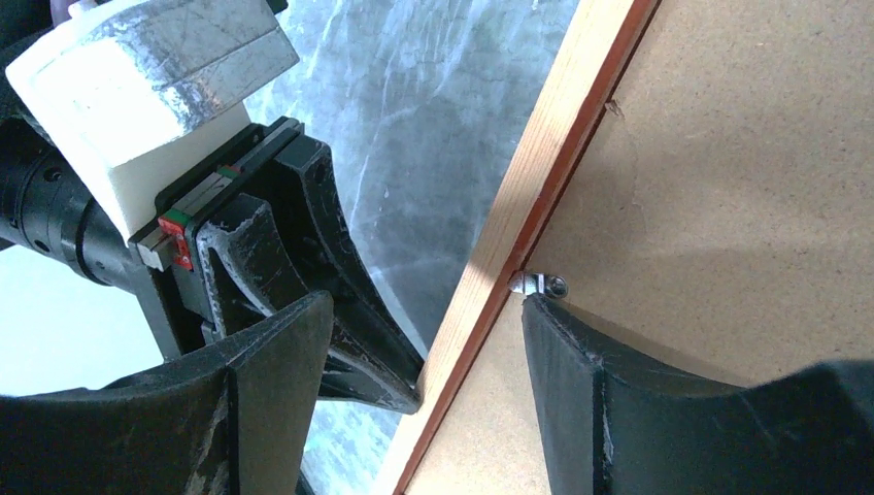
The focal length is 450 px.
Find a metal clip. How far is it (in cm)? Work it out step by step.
Pixel: (529, 284)
Opposite edges: (510, 281), (567, 288)
Span in the image = √((567 - 510)² + (288 - 281)²) = 57 px
Physical span ≈ 2.0 cm
Distance from the camera = focal length · physical span / span in the image = 450 · 2.0 / 57 = 15.8 cm
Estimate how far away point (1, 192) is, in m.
0.157
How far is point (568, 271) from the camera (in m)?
0.142
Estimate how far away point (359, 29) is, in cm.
21.9
